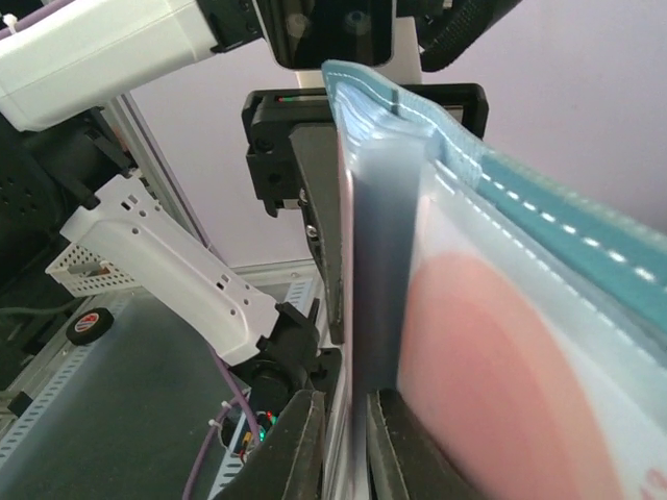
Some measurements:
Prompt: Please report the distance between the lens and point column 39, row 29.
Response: about 27.3 cm

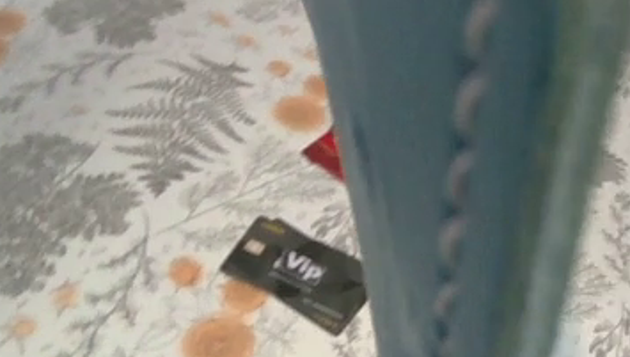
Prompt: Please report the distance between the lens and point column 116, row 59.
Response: about 62.6 cm

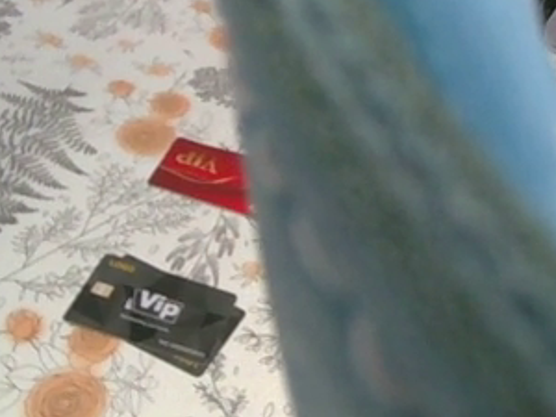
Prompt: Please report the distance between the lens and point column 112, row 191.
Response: about 55.9 cm

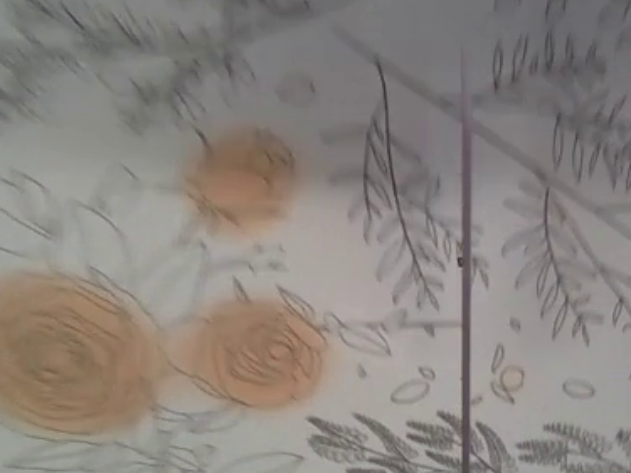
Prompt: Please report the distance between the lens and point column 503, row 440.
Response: about 16.6 cm

